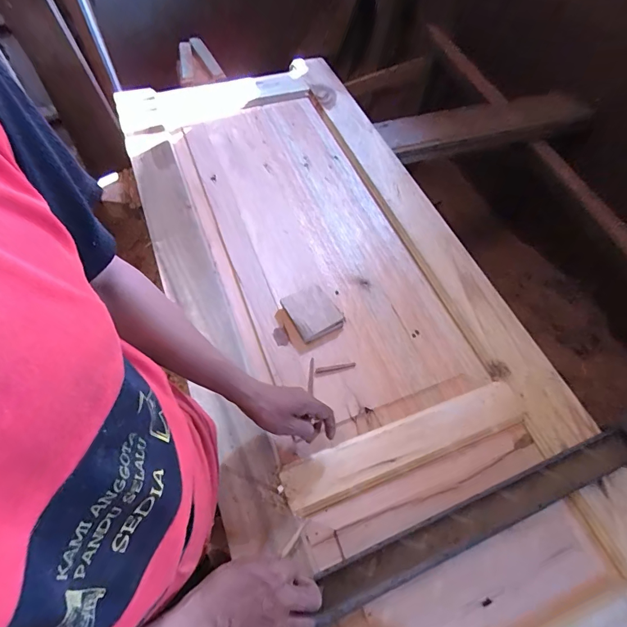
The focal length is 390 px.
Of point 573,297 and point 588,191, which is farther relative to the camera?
point 573,297

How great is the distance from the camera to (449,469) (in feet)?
1.991

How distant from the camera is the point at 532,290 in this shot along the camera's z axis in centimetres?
168.9

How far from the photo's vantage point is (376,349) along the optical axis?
2.317ft

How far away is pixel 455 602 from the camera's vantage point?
52.2 centimetres

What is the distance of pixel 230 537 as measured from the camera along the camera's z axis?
1.764 ft

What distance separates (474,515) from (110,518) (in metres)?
0.503

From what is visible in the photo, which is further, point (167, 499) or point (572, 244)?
point (572, 244)

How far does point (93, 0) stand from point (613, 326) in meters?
2.396

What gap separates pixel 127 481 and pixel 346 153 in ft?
3.121

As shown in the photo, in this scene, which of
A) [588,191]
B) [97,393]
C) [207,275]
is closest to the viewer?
[97,393]

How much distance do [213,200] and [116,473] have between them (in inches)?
29.44

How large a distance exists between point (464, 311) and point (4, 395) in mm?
755

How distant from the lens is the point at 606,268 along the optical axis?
1416mm

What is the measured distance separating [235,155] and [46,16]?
875mm

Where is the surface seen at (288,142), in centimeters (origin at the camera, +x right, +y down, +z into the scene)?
(-6.5, -44.3, 101.9)

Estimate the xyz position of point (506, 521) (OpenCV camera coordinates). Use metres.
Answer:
(0.276, 0.298, 0.562)

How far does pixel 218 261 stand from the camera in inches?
31.33

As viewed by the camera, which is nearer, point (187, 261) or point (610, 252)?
point (187, 261)

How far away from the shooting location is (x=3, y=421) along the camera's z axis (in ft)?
0.571

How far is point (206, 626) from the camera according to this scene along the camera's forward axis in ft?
1.285

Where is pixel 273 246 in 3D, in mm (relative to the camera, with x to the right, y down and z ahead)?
(-84, -143, 835)

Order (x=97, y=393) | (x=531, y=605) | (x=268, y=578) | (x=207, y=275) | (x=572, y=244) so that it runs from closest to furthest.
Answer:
1. (x=97, y=393)
2. (x=268, y=578)
3. (x=531, y=605)
4. (x=207, y=275)
5. (x=572, y=244)
